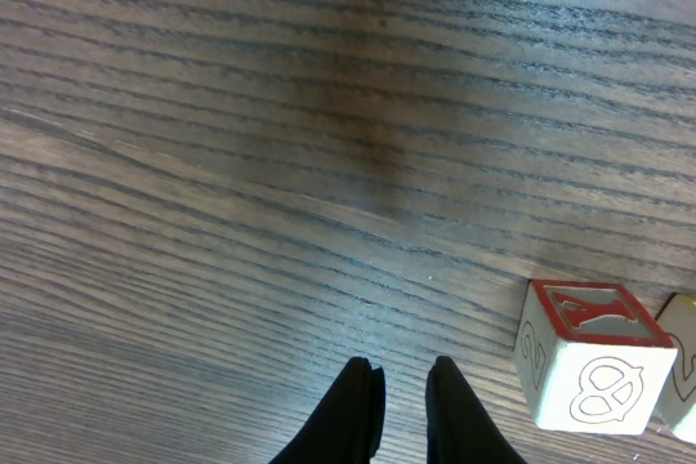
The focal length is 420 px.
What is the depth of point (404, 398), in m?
0.152
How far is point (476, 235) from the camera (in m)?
0.124
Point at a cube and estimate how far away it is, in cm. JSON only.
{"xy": [593, 347], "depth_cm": 10.2}
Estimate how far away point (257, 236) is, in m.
0.128
